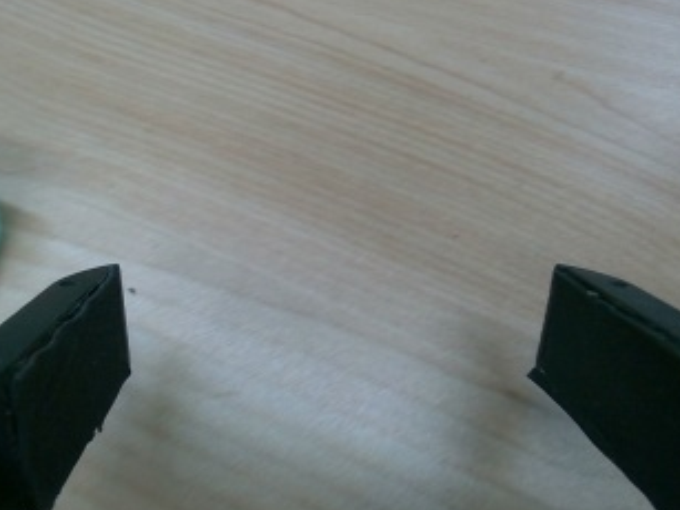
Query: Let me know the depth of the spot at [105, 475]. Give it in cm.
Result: 9
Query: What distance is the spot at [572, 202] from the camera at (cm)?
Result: 13
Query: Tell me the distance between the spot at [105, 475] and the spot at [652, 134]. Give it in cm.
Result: 16
